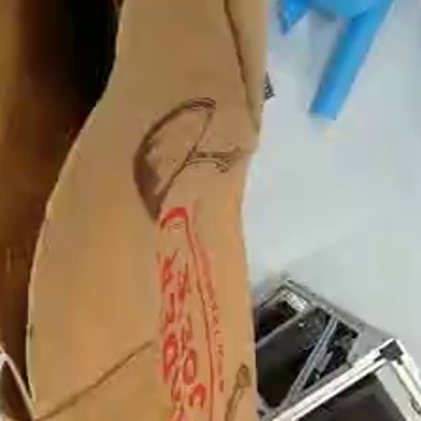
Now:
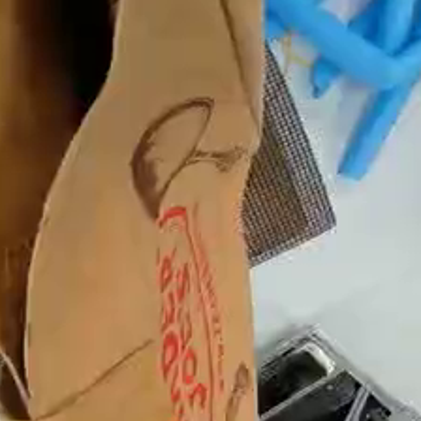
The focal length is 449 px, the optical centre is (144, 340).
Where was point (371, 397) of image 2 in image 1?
[340, 324]
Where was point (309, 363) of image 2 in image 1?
[284, 310]
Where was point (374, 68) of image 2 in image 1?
out of view
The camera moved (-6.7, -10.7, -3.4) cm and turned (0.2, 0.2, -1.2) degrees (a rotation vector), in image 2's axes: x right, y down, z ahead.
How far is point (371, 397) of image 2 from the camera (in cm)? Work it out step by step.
Same point in image 1: (340, 324)
Lens distortion: small
Without the rotation = (340, 324) rotated by (-0.2, -0.2, 1.2) degrees = (338, 330)
Shift in y = 330 - 397 = -67 px
Pixels from centre = 330 - 340 = -10 px
Depth = (focal length * move down - pixels from centre * move ahead) / shift = (449 * (-10.7) - (-10) * (-3.4)) / (-67) = (-4804.3 - 34) / (-67) = -4838.3 / (-67) = 72.2 cm
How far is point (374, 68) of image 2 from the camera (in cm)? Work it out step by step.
Same point in image 1: out of view, so can't triangulate
Depth by eye: about 81.4 cm
